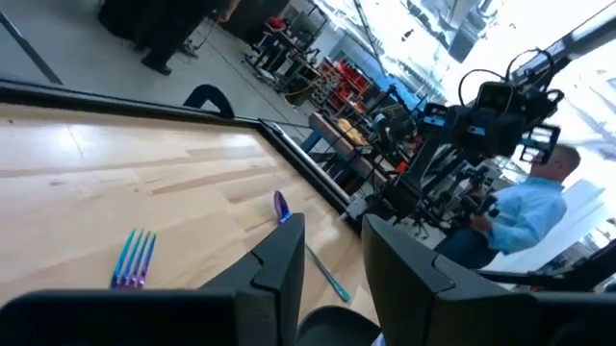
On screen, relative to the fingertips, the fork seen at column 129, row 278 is lower.
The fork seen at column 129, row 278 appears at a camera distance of 25.5 centimetres.
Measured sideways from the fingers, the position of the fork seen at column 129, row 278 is 15.9 centimetres to the left.
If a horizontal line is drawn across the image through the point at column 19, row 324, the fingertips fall above it.
